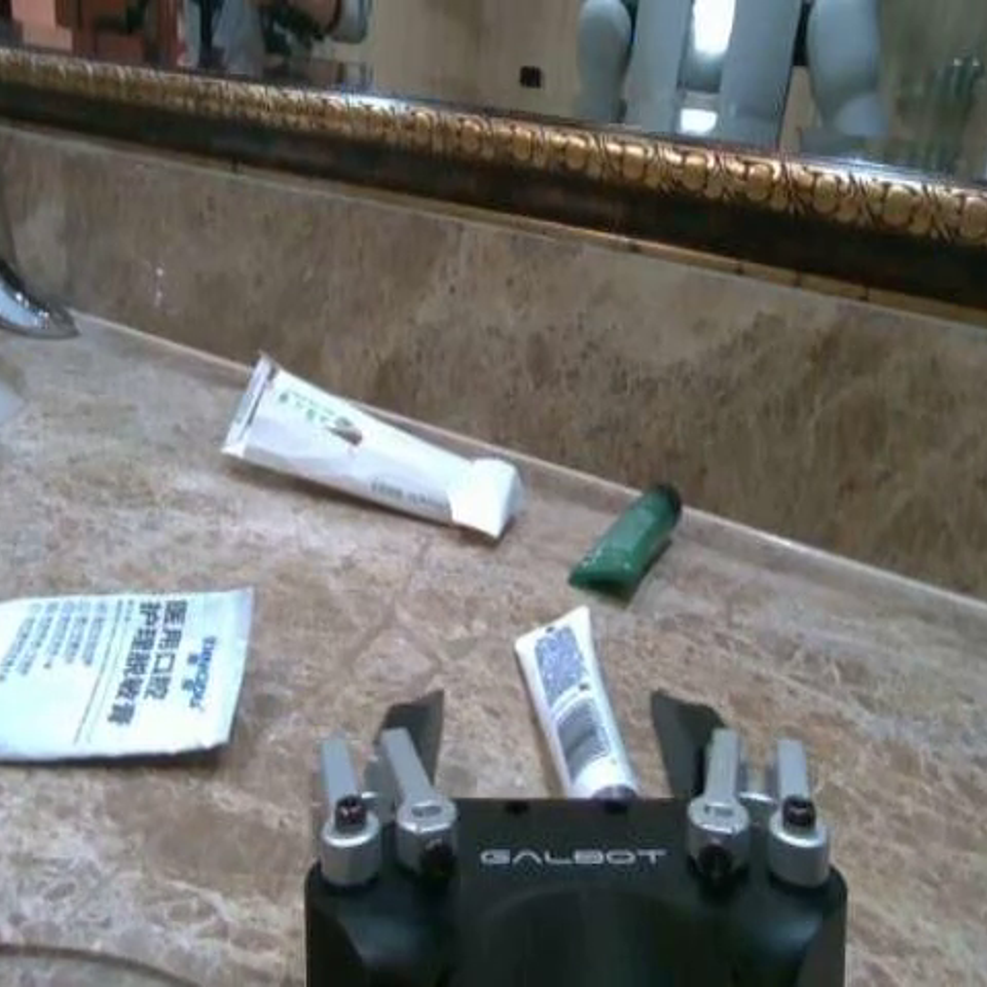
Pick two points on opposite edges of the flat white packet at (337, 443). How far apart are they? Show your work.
Real span: about 17.8 cm
Endpoints: (238, 402), (513, 518)
Span in the image = sqrt((513 - 238)^2 + (518 - 402)^2) = 298 px
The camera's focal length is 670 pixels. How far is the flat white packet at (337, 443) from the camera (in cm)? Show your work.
Depth = focal length * real span / span in the image = 670 * 17.8 / 298 = 40.0 cm
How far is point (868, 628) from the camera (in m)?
0.364
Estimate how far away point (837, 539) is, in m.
0.433
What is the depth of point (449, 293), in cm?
50.5
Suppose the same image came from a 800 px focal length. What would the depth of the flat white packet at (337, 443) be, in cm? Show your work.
Depth = focal length * real span / span in the image = 800 * 17.8 / 298 = 47.8 cm
